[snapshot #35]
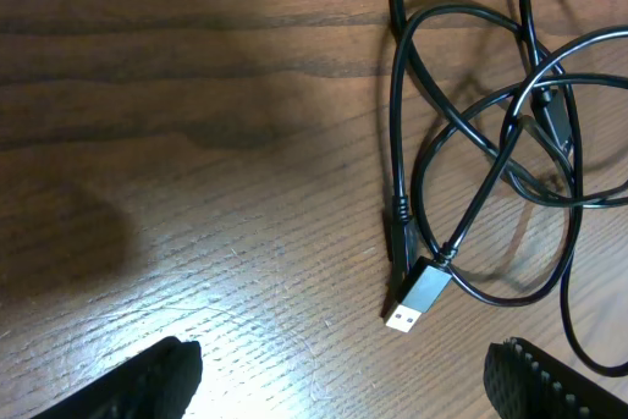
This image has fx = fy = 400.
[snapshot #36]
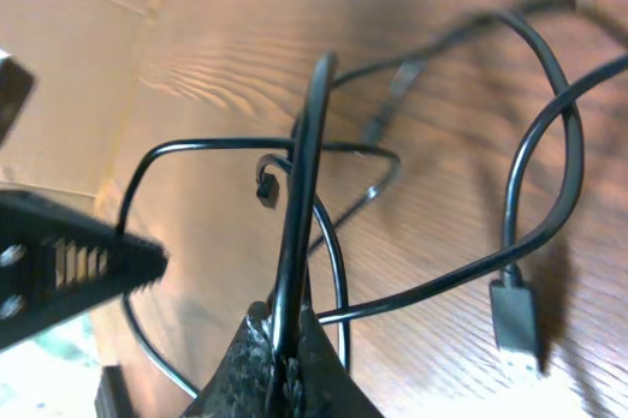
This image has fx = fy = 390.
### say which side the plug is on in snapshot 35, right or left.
Right.

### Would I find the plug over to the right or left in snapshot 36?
Right.

